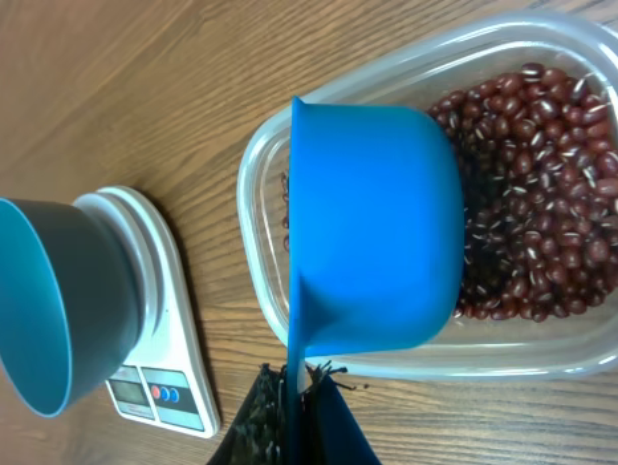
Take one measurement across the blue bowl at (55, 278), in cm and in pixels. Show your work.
True size ≈ 14.0 cm
Opposite edges: (41, 202), (77, 399)
Size in the image = √((77 - 41)² + (399 - 202)²) = 200 px
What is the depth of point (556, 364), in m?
0.131
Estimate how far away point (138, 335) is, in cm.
34.0
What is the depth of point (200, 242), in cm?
34.0
